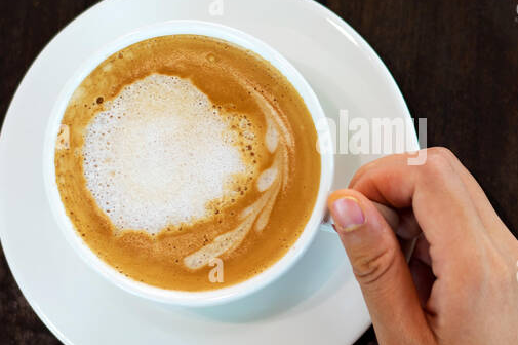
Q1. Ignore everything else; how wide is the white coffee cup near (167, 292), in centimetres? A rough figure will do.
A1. Best guess: 10 centimetres.

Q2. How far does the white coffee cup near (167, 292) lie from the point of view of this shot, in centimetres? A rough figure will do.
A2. About 47 centimetres from the camera.

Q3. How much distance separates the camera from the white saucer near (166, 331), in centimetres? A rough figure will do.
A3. The white saucer near (166, 331) sits about 50 centimetres away.

